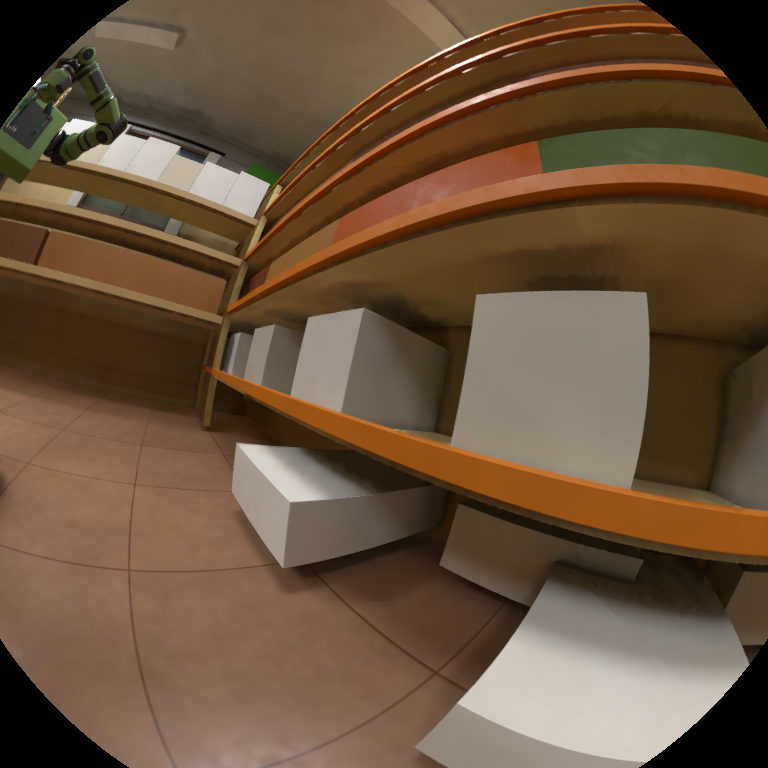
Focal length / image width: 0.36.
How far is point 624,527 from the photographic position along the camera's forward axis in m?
0.20

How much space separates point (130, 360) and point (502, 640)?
11.576 feet

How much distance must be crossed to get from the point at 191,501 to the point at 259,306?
1.12 meters

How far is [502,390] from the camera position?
48.8 cm

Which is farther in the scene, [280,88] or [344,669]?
[280,88]

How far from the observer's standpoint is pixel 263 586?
56.4 centimetres

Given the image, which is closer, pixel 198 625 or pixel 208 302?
pixel 198 625

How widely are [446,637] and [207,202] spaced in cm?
286.0

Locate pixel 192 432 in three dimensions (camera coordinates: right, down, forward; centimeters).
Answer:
(-147.7, 37.4, 177.0)

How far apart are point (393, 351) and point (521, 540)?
709 millimetres

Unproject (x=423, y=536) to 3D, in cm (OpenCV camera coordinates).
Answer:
(17.7, 68.2, 110.8)

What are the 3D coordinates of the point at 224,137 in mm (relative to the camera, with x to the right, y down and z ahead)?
(-2092, -3233, 2176)

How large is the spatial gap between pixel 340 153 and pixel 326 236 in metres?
0.66

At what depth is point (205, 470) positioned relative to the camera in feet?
3.96

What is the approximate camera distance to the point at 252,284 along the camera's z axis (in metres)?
1.98

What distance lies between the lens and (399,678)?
1.125ft

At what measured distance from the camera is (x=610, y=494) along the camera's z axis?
22.9 centimetres

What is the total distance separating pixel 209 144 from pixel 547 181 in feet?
13.36

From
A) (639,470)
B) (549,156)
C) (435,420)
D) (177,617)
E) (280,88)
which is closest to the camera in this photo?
(177,617)

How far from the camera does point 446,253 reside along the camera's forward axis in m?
0.62

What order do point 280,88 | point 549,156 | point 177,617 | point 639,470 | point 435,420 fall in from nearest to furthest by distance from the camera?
1. point 177,617
2. point 549,156
3. point 639,470
4. point 435,420
5. point 280,88

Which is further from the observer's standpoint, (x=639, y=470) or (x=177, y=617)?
(x=639, y=470)

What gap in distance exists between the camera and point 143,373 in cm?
219.5
